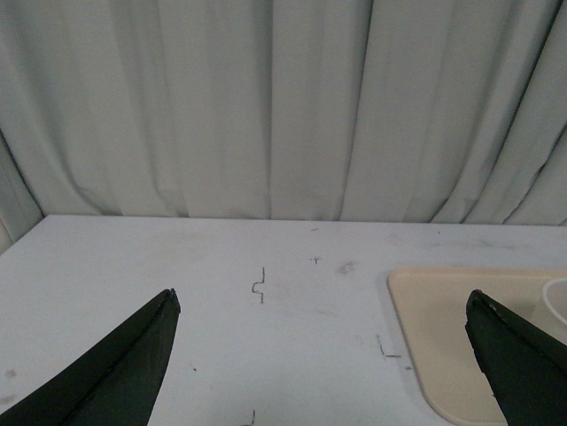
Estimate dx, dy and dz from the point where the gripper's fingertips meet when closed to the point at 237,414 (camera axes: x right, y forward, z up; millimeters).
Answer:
(-51, 224, -160)

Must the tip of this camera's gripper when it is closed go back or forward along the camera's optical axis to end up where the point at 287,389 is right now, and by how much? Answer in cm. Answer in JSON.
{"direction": "forward", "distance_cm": 24.7}

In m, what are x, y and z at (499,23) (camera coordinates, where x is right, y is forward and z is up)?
(0.264, 0.428, 0.237)

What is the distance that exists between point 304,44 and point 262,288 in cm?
31.6

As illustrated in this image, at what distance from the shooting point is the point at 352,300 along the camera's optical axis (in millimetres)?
458

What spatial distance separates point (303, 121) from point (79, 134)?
33.6 cm

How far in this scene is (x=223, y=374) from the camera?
36.2 centimetres

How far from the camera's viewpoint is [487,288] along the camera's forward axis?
477 mm

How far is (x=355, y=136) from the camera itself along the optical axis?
1.655ft

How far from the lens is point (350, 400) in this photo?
1.109 feet

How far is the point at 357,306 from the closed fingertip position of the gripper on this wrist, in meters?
0.368

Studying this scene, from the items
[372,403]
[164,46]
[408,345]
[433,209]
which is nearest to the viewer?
[372,403]

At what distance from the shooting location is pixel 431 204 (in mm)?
597

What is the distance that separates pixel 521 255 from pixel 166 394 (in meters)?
0.540

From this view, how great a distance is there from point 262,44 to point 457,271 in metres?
0.406

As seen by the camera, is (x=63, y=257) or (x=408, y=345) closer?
(x=408, y=345)

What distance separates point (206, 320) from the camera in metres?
0.426

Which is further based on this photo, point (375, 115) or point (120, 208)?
point (120, 208)

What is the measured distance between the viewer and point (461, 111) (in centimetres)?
49.3

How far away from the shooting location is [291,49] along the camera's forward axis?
437 mm

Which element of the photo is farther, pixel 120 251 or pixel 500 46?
pixel 120 251

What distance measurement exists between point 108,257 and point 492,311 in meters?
0.546

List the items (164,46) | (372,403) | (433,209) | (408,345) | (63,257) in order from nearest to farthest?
(372,403) < (408,345) < (164,46) < (63,257) < (433,209)

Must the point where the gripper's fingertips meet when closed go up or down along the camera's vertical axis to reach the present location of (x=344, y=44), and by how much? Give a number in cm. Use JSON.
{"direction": "up", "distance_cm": 23.5}

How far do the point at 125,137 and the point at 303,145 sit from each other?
261mm

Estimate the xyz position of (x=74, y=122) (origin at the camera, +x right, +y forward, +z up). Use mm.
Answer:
(-306, 515, 140)

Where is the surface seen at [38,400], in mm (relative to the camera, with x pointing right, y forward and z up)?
(-43, 61, -32)
